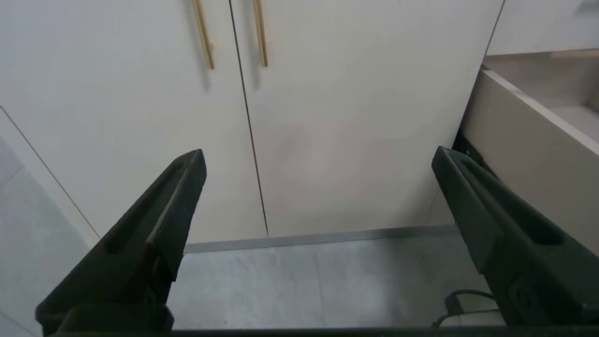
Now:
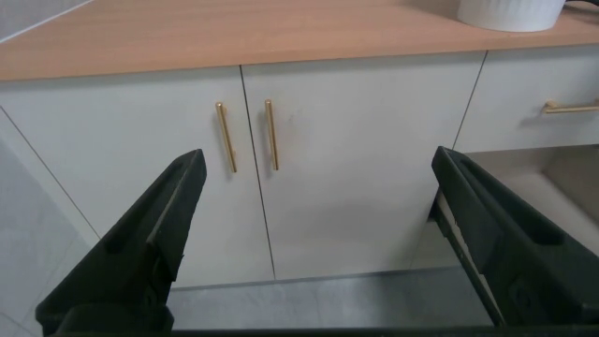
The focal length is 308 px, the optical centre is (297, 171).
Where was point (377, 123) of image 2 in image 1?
[392, 5]
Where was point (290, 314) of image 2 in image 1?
[287, 280]
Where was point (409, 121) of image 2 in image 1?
[432, 4]
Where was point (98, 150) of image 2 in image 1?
[30, 27]
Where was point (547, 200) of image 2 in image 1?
[591, 133]
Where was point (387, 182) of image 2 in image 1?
[403, 99]
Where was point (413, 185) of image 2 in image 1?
[433, 107]
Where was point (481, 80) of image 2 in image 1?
out of view
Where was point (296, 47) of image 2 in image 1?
out of view
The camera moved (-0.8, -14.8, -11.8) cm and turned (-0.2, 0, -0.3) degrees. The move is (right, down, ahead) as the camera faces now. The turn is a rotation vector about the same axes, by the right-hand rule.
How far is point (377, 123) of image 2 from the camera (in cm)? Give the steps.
Same point in image 1: (392, 5)
Lens distortion: small
Corrected for the turn = (392, 5) rotated by (0.2, 0, 0.3) degrees = (393, 4)
Shift in y = 4 − 123 = -119 px
Pixels from centre = 4 − 171 = -167 px
Depth = (focal length × move down − pixels from centre × move ahead) ÷ shift = (308 × (-14.8) − (-167) × (-11.8)) ÷ (-119) = (-4558.4 − 1970.6) ÷ (-119) = -6529 ÷ (-119) = 54.9 cm
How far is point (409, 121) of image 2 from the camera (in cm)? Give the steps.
Same point in image 1: (432, 4)
Lens distortion: small
Corrected for the turn = (432, 4) rotated by (0.2, 0, 0.3) degrees = (433, 3)
Shift in y = 3 − 121 = -118 px
Pixels from centre = 3 − 171 = -168 px
Depth = (focal length × move down − pixels from centre × move ahead) ÷ shift = (308 × (-14.8) − (-168) × (-11.8)) ÷ (-118) = (-4558.4 − 1982.4) ÷ (-118) = -6540.8 ÷ (-118) = 55.4 cm
